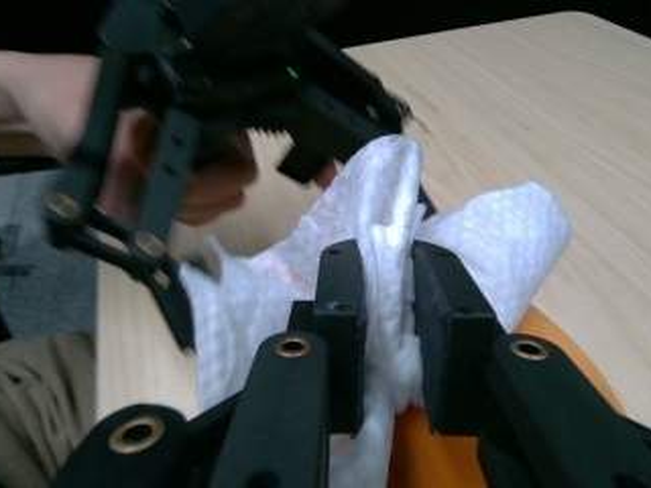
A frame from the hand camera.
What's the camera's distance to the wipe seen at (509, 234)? That's 0.101 metres.
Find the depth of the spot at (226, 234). I'd estimate 0.297 metres.
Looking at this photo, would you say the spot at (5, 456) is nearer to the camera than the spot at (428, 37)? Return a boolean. true
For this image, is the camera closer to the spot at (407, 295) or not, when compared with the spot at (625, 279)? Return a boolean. true
